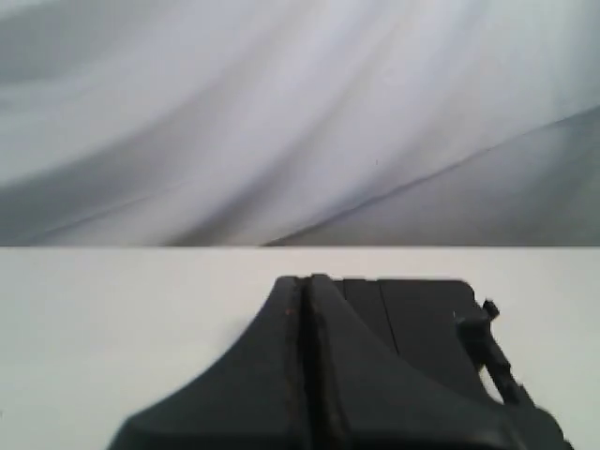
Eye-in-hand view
Q1. In this photo, does point (x=357, y=73) lie less than 2000 millimetres from the point the shot was taken from?
a) No b) Yes
A1. b

Q2. What's the depth of point (x=343, y=164) in this frame?
a) 907 millimetres b) 555 millimetres c) 340 millimetres
A2. a

Q3. At what distance from the camera does point (x=459, y=301) appear?
a) 445 millimetres b) 258 millimetres
A3. a

Q4. From the camera, how far is point (x=469, y=243)?
a) 582 millimetres b) 1618 millimetres c) 970 millimetres
A4. c

